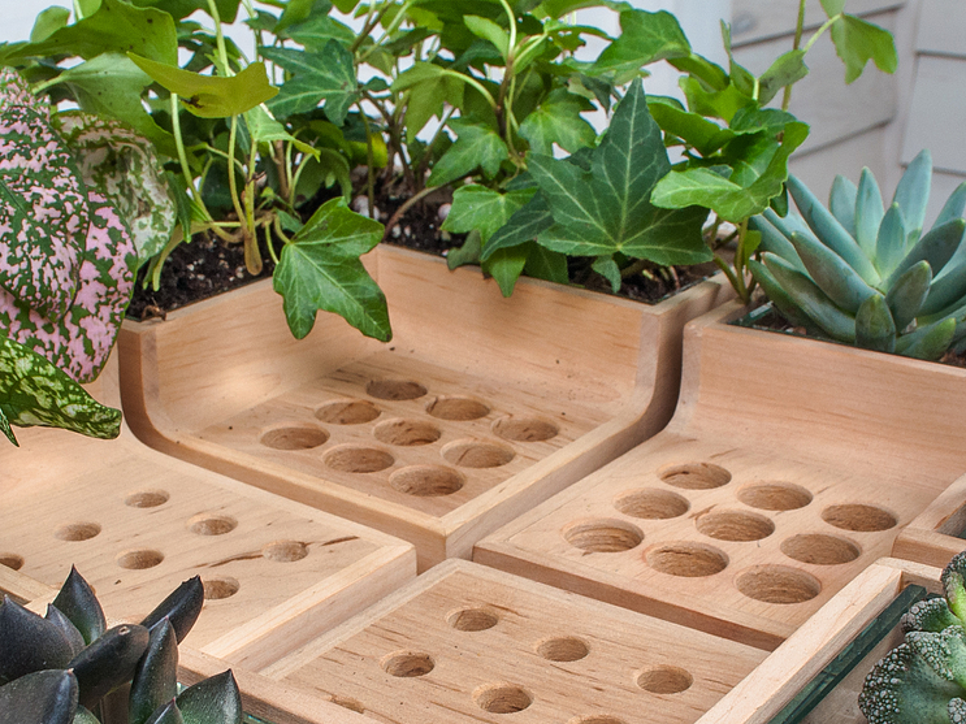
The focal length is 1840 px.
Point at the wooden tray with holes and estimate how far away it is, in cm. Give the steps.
Location: (414, 395)
Edges: (124, 406), (676, 384)
Apparent span = √((676 - 124)² + (406 - 384)²) = 552 px
True span ≈ 17.9 cm
Depth = focal length · true span / apparent span = 1840 · 17.9 / 552 = 59.7 cm
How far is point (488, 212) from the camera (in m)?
0.599
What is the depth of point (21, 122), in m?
0.471
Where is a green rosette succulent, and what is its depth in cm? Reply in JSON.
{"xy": [883, 264], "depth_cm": 55.8}
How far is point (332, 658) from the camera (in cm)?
43.9
